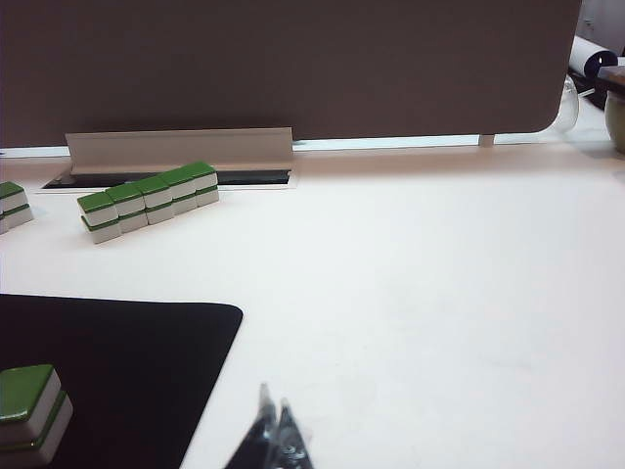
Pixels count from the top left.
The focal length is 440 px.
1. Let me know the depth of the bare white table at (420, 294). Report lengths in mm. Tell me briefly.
About 415 mm.
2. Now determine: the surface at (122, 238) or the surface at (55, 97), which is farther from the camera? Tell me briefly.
My answer is the surface at (55, 97).
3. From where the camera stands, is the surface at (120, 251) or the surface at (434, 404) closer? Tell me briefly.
That's the surface at (434, 404).
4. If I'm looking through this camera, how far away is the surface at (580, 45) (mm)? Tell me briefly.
The depth is 1025 mm.
